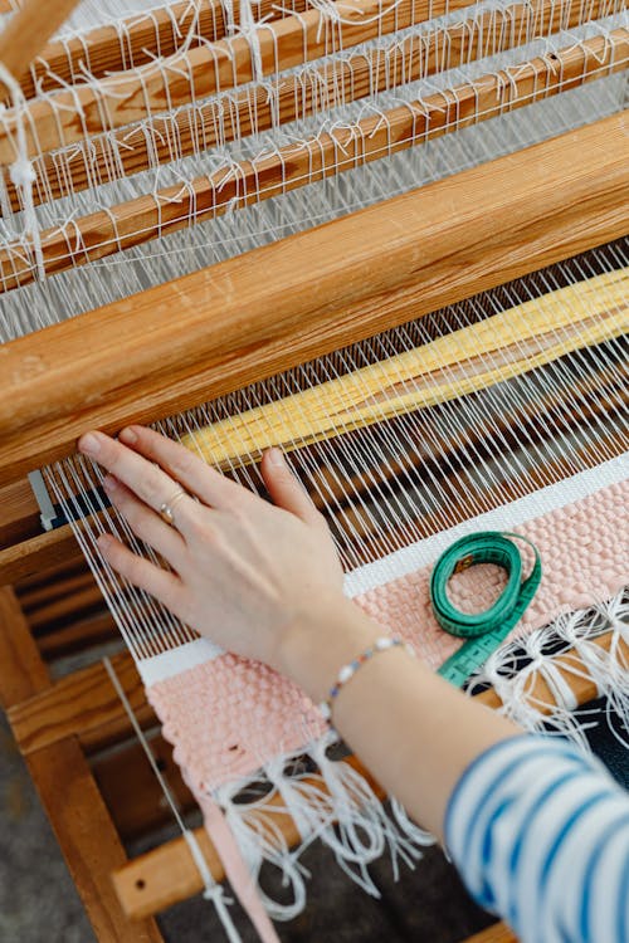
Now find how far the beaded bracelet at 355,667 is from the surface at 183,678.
14.6 cm

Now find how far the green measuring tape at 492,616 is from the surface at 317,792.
15.6 cm

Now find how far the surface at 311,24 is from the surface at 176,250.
25.8 cm

